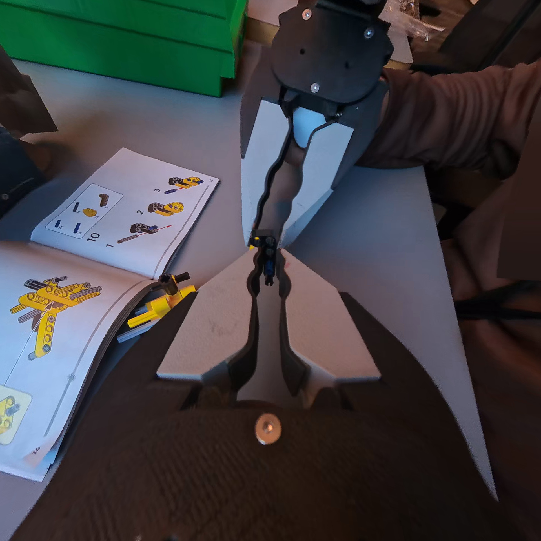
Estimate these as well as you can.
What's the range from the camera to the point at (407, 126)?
24.2 centimetres
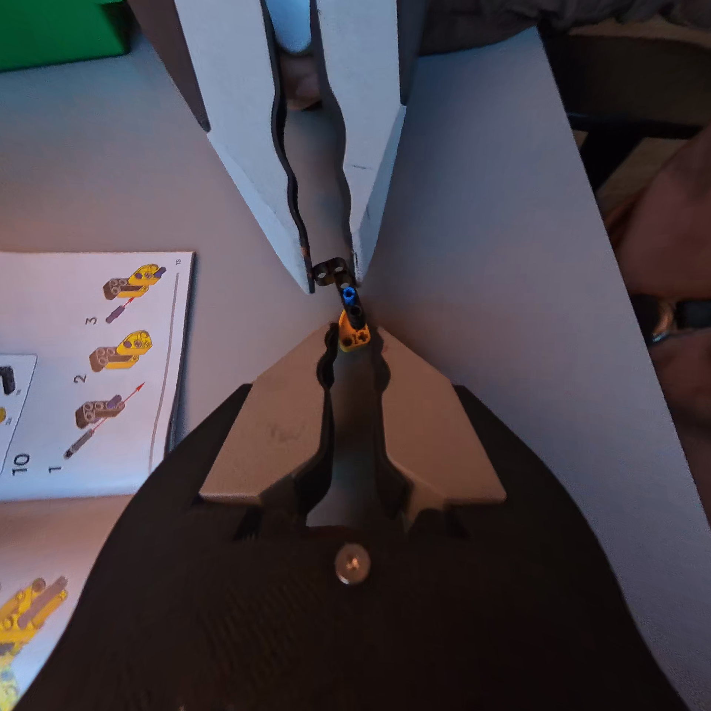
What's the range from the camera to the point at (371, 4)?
9.1 centimetres
